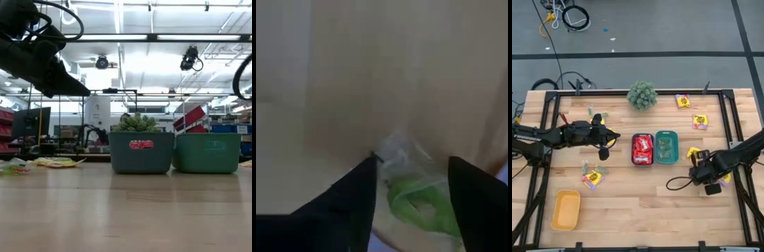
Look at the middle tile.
Query: what is distance of the small green candy near (x=420, y=198) to the camera
Result: 4.5 in.
Query: Give me the direct distance from the small green candy near (x=420, y=198) to point (x=415, y=83).
Result: 2.2 in.
Query: Please give distance of point (x=270, y=196) from point (x=388, y=121).
Result: 2.7 in.
Query: what's the real distance point (x=325, y=54) to point (x=287, y=155)
Result: 1.9 in.
